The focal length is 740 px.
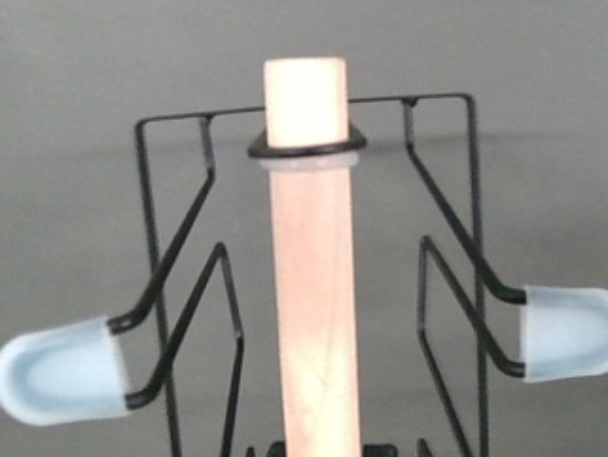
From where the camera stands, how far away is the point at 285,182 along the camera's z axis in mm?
121

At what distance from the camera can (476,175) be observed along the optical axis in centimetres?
42.2

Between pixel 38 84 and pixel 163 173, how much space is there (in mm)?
82

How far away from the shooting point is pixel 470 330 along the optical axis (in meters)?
0.44

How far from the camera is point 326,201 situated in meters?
0.12

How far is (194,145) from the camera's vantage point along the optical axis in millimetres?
425

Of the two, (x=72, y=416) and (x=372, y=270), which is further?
(x=372, y=270)

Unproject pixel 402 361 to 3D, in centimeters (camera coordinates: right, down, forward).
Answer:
(6.1, 8.1, 44.5)

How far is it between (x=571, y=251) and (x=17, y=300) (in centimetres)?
32.9

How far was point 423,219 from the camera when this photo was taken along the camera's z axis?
427 mm

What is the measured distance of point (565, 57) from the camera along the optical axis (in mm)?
407

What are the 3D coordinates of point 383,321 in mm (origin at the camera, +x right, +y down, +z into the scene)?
(49, 56, 441)

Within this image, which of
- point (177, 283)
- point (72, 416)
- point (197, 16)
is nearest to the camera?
point (72, 416)

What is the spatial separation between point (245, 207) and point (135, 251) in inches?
2.71

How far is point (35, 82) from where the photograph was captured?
0.42 meters

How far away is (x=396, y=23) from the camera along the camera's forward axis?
40.7 cm

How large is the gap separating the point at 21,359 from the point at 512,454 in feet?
1.25

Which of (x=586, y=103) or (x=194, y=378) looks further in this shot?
(x=194, y=378)

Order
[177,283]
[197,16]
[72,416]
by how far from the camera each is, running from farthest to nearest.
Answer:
[177,283]
[197,16]
[72,416]

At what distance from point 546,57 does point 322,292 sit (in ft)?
1.09

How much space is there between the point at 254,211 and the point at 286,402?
11.94 inches

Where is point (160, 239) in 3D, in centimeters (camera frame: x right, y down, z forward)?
(-8.2, 0.7, 43.6)
